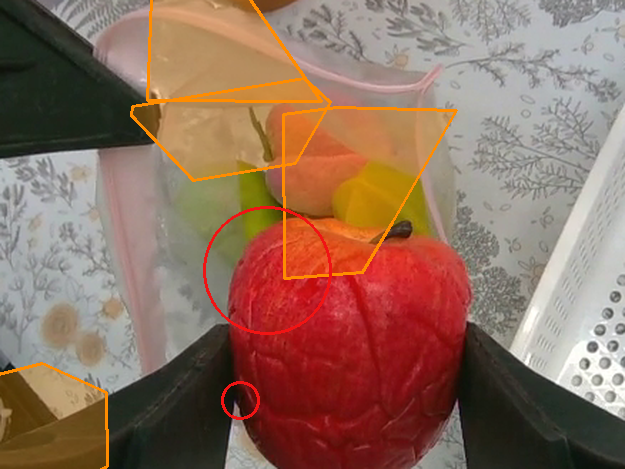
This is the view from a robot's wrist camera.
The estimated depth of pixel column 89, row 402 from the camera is 0.466 meters.
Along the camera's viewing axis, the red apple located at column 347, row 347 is 0.115 meters out.
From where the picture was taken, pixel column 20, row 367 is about 0.501 meters away.
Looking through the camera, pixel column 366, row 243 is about 0.128 meters away.
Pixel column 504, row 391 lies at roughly 0.094 meters from the camera.
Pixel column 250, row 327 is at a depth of 0.124 meters.
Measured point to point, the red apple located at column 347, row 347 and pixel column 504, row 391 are 0.034 meters apart.
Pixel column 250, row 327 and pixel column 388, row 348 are 0.031 meters apart.
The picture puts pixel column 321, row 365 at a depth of 0.116 meters.
